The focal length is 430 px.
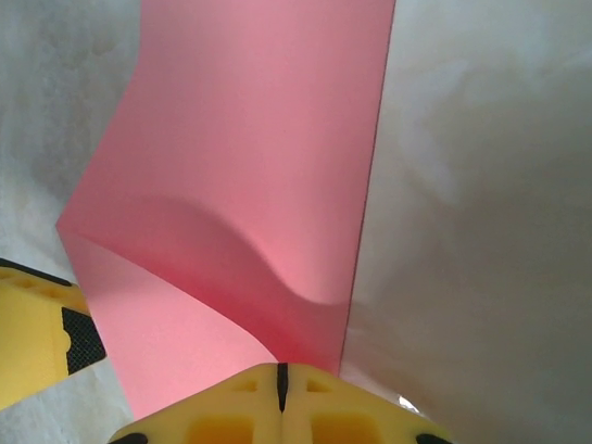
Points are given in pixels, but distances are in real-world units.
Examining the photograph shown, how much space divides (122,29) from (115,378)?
0.149m

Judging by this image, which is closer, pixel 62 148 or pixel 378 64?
pixel 378 64

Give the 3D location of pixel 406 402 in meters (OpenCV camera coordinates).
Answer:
(0.024, 0.040, 0.094)

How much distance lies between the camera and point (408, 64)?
8.5 cm

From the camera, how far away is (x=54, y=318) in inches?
5.67

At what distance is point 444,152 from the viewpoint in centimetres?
8.2

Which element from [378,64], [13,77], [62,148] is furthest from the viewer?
[13,77]

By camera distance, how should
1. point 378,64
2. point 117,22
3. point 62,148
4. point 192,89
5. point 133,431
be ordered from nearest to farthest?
1. point 133,431
2. point 378,64
3. point 192,89
4. point 117,22
5. point 62,148

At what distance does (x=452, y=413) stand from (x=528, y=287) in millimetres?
31

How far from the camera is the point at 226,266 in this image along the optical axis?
4.88 inches

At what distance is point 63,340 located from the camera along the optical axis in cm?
14.4

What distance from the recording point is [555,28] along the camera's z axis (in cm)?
6.9

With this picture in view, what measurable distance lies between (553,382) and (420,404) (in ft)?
0.089

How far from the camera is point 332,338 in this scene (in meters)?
0.105

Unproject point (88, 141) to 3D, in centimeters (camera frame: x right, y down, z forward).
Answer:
(-9.0, -3.5, 18.2)

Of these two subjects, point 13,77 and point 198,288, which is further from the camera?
point 13,77

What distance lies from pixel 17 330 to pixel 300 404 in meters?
0.124

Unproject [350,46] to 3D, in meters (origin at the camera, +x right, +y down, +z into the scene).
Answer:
(0.012, -0.038, 0.093)

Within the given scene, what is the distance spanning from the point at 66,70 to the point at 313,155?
0.483ft

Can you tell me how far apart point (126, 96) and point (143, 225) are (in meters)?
0.049

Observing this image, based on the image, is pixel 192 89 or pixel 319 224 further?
pixel 192 89

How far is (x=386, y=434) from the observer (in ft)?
0.209

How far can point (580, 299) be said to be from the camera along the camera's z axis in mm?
71
